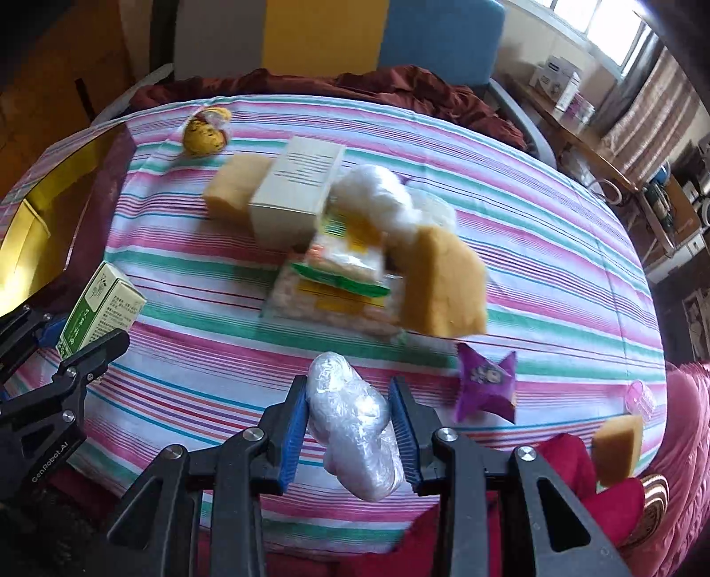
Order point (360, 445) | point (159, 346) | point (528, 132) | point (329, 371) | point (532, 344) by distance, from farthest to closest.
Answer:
point (528, 132), point (532, 344), point (159, 346), point (329, 371), point (360, 445)

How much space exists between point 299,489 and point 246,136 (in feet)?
1.214

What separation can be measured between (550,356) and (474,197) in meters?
0.196

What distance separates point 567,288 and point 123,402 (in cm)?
45.3

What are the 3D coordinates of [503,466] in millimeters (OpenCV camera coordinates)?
(48, 48, 64)

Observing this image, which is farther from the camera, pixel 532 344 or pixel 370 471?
pixel 532 344

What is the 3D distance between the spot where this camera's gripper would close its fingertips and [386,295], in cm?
7.3

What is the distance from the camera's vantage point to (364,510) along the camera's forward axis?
0.144m

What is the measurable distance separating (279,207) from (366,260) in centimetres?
6.9

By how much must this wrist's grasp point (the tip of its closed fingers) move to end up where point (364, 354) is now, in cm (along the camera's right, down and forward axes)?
(0.9, -0.5, 5.9)

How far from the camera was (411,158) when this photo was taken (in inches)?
11.41

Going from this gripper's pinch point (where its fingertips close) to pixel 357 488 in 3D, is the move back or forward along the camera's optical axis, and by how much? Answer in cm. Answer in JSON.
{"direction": "back", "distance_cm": 4.2}

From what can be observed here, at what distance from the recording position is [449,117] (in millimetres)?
456

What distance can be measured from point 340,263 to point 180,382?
13.9 cm

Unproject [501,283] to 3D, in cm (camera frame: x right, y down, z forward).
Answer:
(14.6, -2.5, 23.2)

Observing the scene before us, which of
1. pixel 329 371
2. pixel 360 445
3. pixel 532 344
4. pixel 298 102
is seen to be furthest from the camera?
pixel 298 102

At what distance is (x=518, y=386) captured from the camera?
19.1cm

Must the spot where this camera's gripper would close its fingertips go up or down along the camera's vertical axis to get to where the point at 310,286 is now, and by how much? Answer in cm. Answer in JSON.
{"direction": "up", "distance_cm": 5.2}

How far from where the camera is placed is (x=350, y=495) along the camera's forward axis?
14.7 cm

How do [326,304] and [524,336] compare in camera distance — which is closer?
[326,304]

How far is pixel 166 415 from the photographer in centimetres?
15.0

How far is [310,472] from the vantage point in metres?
0.151

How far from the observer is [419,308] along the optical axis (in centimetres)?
16.2

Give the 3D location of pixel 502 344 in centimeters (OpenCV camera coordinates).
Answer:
(13.1, 3.0, 20.6)

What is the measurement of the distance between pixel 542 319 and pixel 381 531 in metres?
0.236

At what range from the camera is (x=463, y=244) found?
0.171m
